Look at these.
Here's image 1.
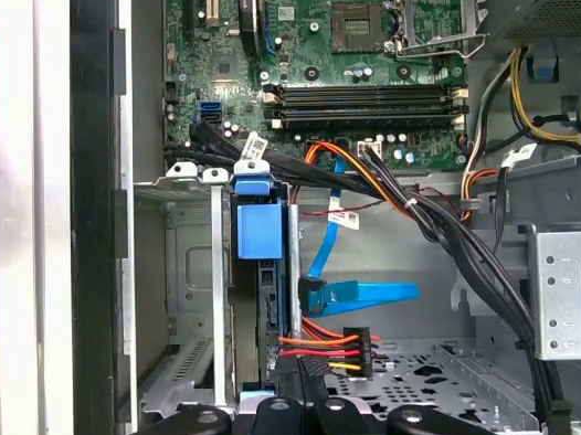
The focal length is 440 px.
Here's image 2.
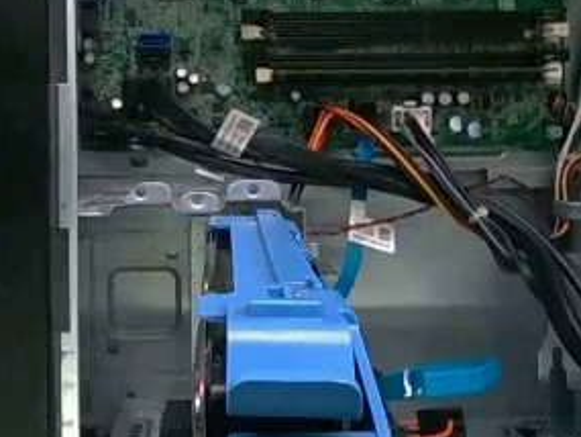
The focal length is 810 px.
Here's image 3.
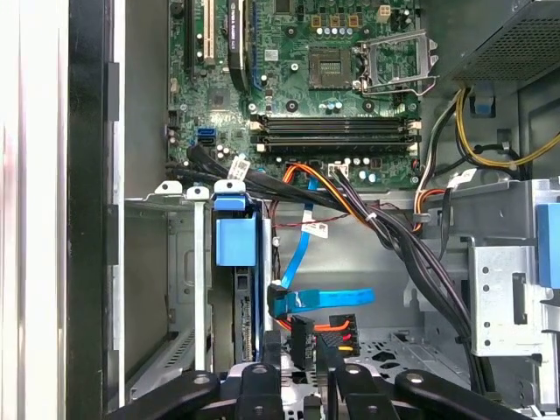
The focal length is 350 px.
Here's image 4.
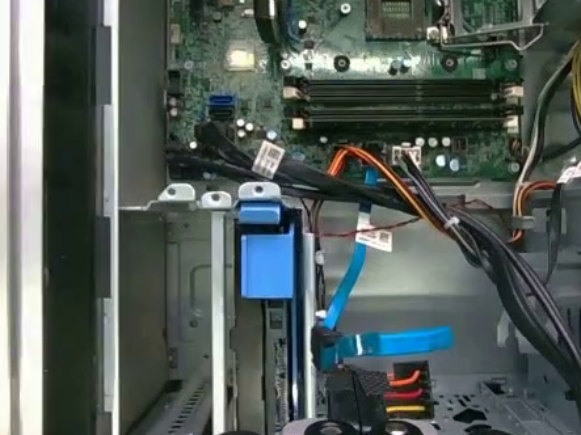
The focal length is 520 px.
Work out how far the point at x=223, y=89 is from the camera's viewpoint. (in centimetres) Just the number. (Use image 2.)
39.4
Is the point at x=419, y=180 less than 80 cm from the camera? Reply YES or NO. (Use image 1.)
YES
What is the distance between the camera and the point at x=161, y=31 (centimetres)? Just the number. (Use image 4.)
34.9
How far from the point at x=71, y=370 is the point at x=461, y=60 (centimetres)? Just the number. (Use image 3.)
34.1
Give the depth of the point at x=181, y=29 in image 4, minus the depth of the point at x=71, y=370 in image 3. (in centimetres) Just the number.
18.5
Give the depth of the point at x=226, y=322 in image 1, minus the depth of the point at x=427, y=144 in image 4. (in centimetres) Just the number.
-13.2
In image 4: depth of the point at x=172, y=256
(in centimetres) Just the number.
37.5
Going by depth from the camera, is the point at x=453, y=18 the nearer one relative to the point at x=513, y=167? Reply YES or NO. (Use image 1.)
NO
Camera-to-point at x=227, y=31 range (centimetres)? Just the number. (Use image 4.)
35.9
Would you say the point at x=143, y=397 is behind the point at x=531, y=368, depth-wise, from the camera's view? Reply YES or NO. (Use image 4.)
NO
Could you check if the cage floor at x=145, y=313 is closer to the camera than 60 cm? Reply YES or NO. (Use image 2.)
YES
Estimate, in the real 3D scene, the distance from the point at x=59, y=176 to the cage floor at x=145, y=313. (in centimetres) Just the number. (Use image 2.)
18.2
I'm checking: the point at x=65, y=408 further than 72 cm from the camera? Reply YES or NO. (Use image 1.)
NO
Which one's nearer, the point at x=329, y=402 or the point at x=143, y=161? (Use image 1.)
point at x=329, y=402
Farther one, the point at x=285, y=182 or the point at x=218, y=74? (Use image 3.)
point at x=218, y=74
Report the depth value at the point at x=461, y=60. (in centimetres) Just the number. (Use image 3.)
27.8
